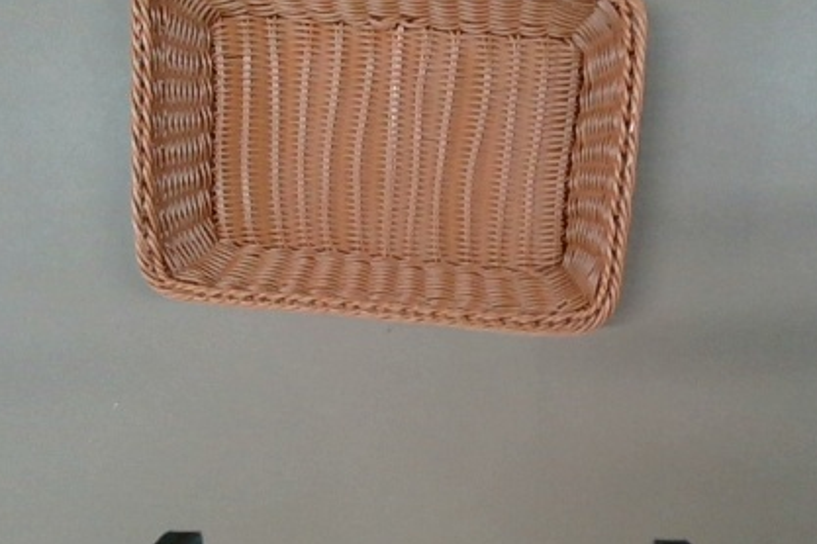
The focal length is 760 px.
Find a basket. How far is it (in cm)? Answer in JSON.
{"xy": [377, 134], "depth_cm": 57.6}
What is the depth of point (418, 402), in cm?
61.7
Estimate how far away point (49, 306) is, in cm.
61.0
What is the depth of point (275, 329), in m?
0.609
